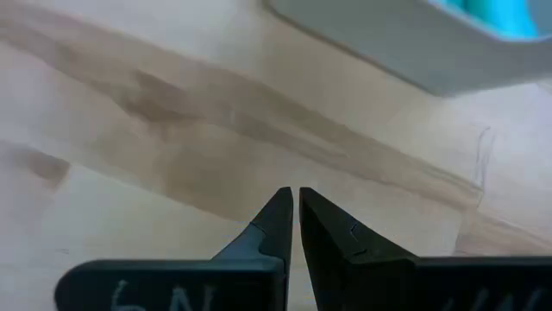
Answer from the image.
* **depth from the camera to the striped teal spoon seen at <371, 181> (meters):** Striped teal spoon not found.
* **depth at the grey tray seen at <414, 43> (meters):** 0.10
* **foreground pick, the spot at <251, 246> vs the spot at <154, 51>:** spot at <251, 246>
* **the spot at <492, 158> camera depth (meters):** 0.14
